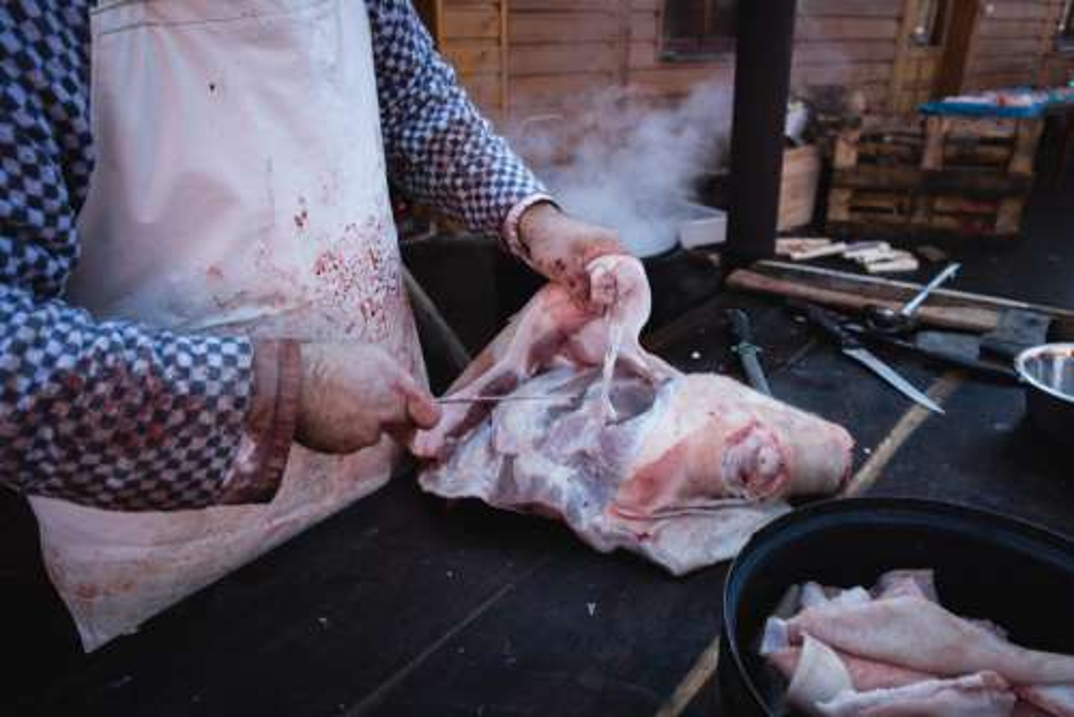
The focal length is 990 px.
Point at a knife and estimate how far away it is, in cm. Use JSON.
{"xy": [866, 357], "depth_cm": 127.0}
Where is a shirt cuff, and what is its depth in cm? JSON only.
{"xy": [267, 426], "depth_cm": 77.0}
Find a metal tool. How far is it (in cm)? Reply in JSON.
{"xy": [944, 350], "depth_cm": 126.6}
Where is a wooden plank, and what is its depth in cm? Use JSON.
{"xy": [864, 301], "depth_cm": 141.9}
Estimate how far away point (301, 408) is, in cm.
78.1
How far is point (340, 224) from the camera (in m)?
0.913
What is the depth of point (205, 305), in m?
0.867
